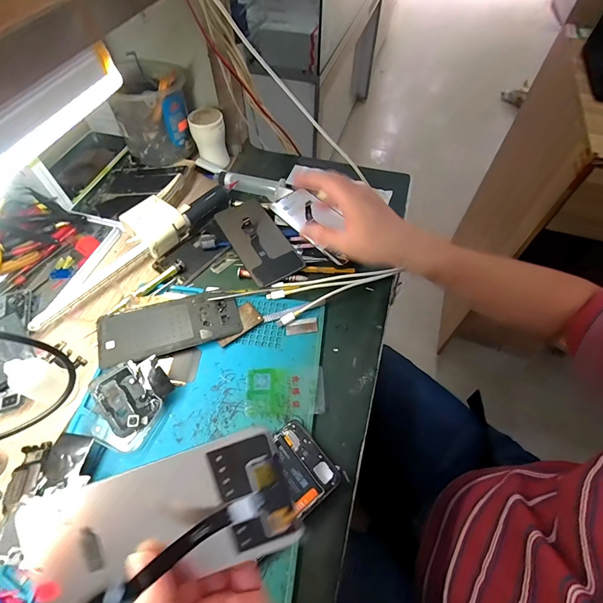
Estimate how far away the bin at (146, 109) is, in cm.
54.9
